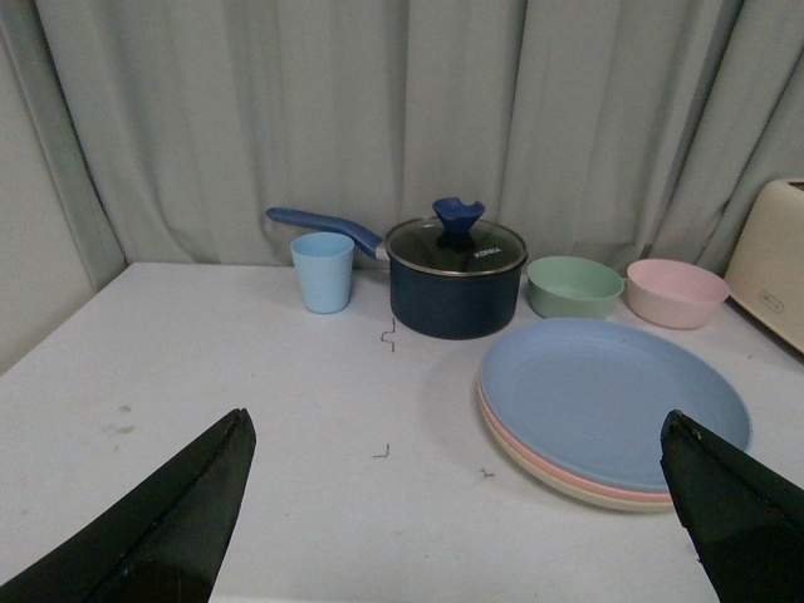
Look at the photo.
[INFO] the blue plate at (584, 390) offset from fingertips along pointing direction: 31 centimetres
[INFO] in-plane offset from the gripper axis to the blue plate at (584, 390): right 17 centimetres, down 24 centimetres
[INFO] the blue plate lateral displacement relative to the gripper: right 17 centimetres
